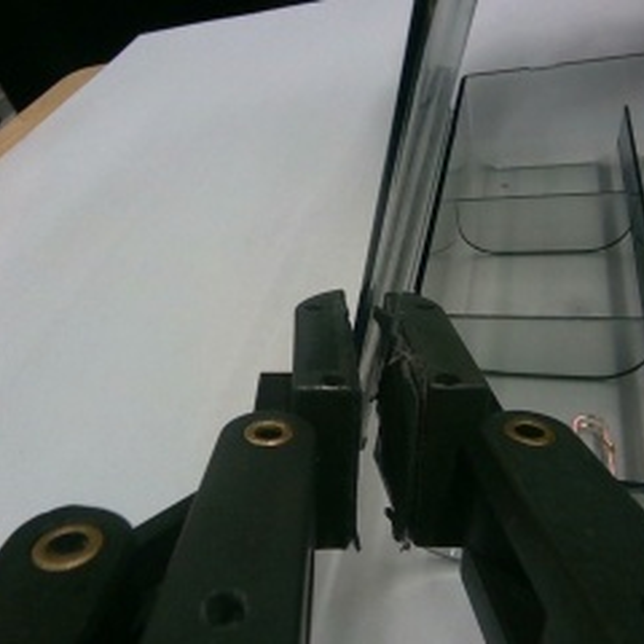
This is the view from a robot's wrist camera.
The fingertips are 6.3cm off the work surface.
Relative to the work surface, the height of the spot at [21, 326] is 0.0cm.
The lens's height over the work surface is 14.6cm.
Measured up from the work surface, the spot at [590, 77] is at 3.7cm.
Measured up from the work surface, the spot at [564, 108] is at 2.5cm.
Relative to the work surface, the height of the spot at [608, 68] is 4.0cm.
